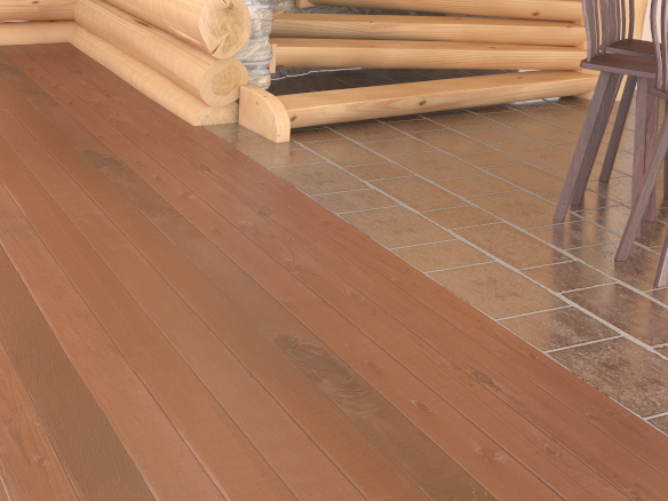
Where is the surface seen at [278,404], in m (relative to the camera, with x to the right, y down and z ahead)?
(-0.19, 0.53, 3.56)

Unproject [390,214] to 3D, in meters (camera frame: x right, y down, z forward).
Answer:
(0.30, -0.19, 5.43)

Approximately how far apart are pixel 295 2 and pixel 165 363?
16.7 feet

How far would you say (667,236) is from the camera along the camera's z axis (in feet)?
15.5

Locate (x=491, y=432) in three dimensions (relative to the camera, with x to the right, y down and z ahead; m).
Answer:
(0.52, 0.61, 3.50)

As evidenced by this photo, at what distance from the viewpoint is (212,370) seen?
374cm

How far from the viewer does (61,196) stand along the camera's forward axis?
5.34m

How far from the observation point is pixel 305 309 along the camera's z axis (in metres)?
4.28

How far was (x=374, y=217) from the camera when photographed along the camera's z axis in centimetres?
537

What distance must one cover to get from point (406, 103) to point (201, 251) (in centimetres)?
281

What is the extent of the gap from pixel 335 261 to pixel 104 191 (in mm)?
1472

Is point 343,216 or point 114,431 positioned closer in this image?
point 114,431

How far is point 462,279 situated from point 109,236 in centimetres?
169

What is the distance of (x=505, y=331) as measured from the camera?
4236 millimetres

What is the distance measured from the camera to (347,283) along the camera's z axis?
4559 mm

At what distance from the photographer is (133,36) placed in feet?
25.6

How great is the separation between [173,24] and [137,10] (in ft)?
2.57

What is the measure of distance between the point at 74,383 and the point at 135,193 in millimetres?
2050

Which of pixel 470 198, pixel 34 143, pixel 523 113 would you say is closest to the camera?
pixel 470 198

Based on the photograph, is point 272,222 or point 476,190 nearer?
point 272,222

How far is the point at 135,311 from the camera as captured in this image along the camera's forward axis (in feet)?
13.6

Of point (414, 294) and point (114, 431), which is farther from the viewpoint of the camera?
point (414, 294)

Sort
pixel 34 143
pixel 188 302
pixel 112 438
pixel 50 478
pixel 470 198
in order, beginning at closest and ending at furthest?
pixel 50 478, pixel 112 438, pixel 188 302, pixel 470 198, pixel 34 143
